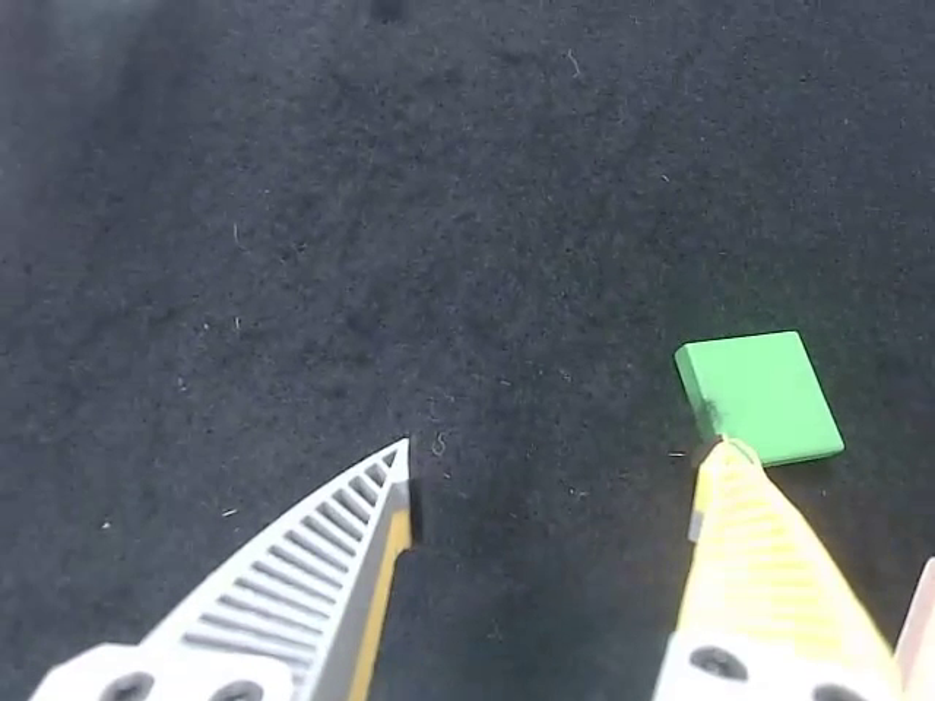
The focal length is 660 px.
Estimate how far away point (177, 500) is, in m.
0.16
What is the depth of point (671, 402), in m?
0.18
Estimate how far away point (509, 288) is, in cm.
19.0
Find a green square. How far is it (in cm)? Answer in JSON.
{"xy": [757, 397], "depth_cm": 17.4}
